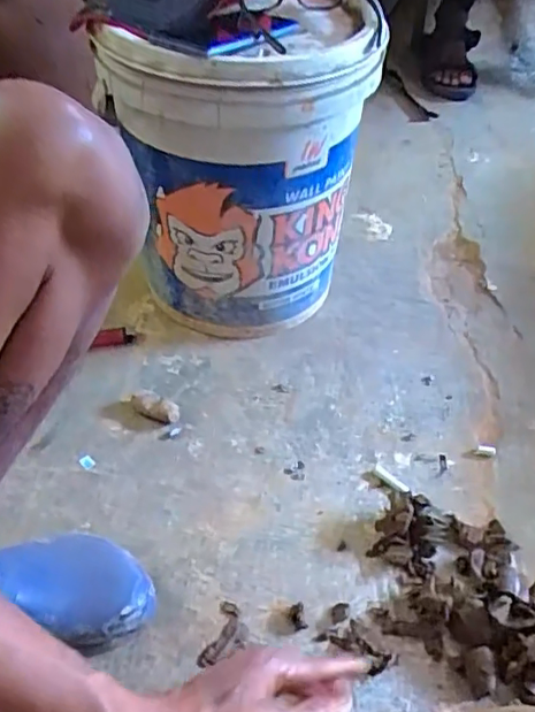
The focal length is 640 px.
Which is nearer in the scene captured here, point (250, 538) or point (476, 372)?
point (250, 538)

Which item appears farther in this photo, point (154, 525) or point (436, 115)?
point (436, 115)

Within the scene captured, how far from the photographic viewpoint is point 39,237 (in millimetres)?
374

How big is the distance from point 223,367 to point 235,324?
6.3 centimetres

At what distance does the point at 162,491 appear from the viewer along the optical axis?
702mm

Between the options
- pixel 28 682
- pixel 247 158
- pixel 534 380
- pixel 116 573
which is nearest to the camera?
pixel 28 682

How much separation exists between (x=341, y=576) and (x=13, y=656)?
1.139 ft

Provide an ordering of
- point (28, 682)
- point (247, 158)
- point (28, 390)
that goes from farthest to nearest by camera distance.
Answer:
point (247, 158) > point (28, 390) > point (28, 682)

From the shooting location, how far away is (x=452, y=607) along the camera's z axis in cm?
59.4

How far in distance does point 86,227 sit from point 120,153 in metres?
0.050

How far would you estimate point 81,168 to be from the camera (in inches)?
14.45

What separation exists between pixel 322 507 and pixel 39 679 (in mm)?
374

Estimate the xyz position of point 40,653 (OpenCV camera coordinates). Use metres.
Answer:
(-0.136, 0.178, 0.384)

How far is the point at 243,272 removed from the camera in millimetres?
779

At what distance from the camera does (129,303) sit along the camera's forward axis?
88.5cm

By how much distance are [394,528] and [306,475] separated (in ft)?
0.373

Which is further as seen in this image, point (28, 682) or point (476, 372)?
point (476, 372)

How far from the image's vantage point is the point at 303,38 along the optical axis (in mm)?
664

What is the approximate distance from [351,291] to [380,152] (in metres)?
0.365

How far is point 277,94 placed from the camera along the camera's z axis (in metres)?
0.600

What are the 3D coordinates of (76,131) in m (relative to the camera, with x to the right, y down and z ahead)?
(-0.108, -0.127, 0.365)

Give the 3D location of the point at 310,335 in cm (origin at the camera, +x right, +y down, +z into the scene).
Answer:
(5.8, -2.8, 87.5)

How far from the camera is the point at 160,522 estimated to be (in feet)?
2.223
